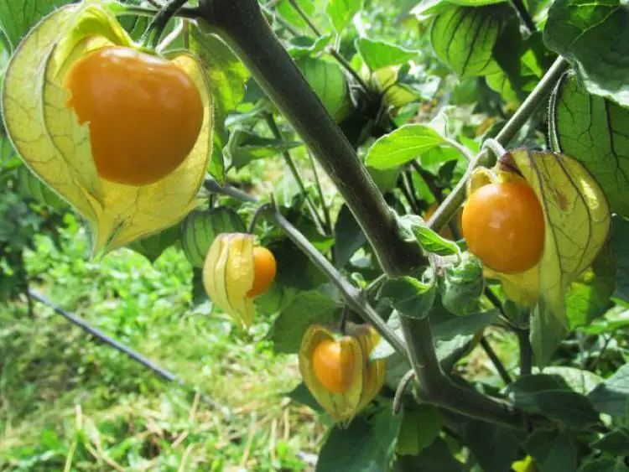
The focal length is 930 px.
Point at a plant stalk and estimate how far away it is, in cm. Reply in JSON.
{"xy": [501, 140], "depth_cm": 21.3}
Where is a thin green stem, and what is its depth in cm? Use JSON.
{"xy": [318, 261], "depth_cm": 26.9}
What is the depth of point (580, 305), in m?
0.199
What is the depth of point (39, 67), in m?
0.165
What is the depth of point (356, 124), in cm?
31.3
